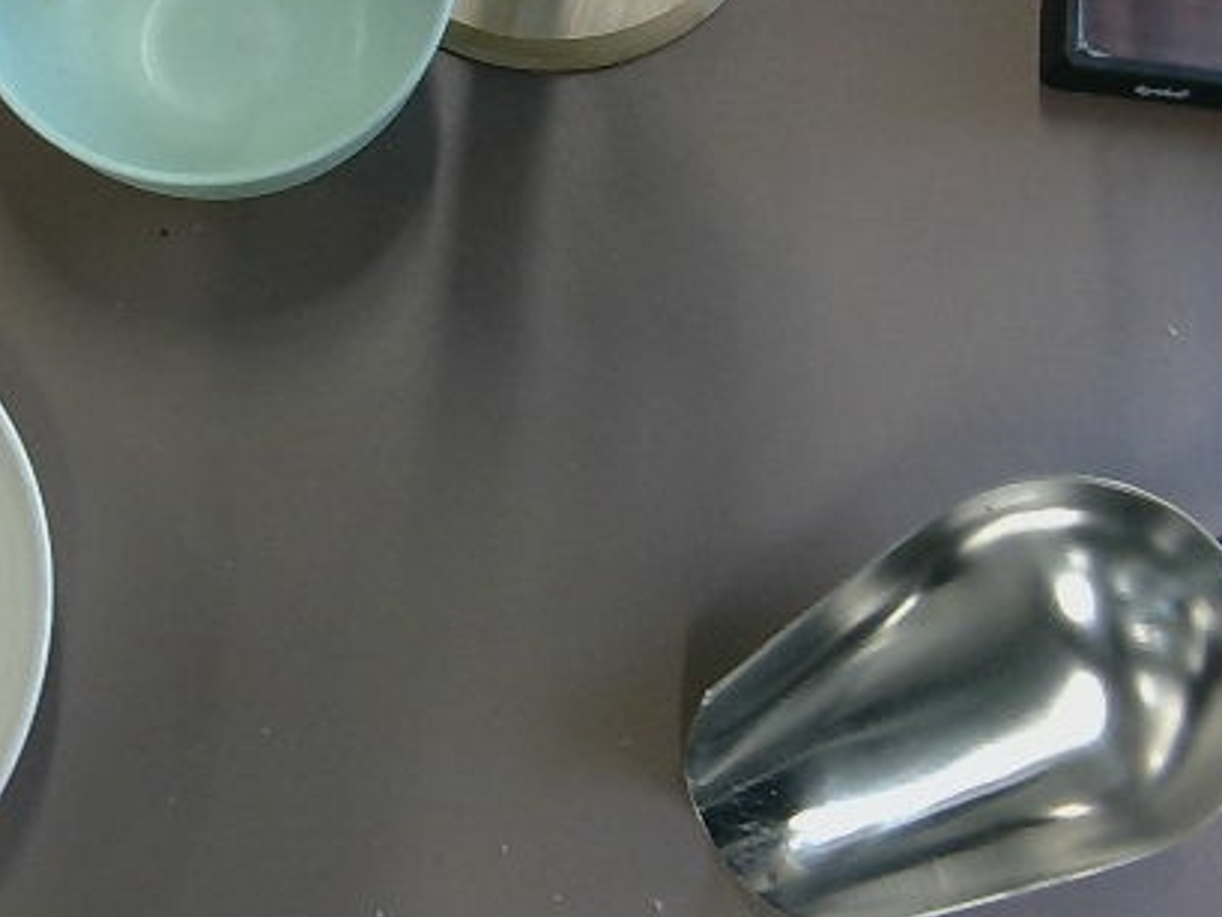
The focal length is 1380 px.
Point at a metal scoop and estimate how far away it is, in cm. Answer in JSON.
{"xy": [1026, 703], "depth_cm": 36.4}
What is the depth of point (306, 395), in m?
0.40
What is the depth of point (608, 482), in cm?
39.9
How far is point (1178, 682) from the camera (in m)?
0.36
